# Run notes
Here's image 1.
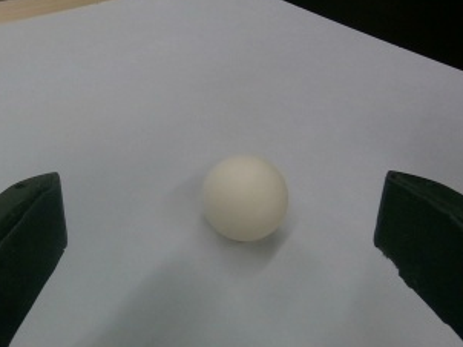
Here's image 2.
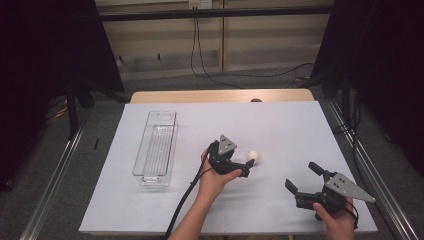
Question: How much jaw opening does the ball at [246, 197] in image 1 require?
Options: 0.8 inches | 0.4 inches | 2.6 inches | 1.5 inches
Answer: 1.5 inches

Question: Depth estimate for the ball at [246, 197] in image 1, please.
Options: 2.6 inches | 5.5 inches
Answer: 5.5 inches

